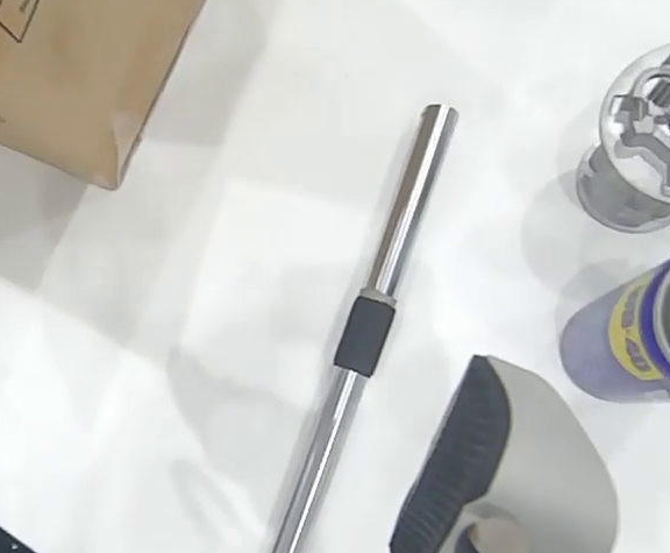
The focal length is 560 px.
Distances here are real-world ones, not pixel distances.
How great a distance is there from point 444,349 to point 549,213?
0.076 m

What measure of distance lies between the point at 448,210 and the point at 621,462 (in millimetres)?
130

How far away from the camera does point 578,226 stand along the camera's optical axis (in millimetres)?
277

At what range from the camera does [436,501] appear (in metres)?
0.094

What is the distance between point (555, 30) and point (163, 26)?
19.0 centimetres

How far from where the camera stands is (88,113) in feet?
0.860

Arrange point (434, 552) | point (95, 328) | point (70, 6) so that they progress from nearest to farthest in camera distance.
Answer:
point (434, 552), point (70, 6), point (95, 328)

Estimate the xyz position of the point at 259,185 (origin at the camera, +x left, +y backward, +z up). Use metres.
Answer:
(0.040, -0.298, 0.044)

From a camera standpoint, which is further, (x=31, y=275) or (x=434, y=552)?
(x=31, y=275)

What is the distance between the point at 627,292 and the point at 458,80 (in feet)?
0.453

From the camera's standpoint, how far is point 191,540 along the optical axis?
0.871 feet

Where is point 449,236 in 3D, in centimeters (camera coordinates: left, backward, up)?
(-5.1, -28.2, 1.5)

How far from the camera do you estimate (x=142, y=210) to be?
305 mm

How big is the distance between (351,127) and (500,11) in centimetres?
8.7

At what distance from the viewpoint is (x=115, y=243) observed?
0.993 ft

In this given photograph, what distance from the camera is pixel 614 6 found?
292 millimetres

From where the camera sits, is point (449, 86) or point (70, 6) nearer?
point (70, 6)

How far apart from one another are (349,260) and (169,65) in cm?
15.0

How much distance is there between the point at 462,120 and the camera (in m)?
0.291

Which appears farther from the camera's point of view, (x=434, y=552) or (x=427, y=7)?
(x=427, y=7)

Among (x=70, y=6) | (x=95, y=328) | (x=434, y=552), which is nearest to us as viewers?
(x=434, y=552)

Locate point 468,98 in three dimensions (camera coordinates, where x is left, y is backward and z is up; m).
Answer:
(-0.061, -0.293, 0.081)

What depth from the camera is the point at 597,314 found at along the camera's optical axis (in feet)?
0.753
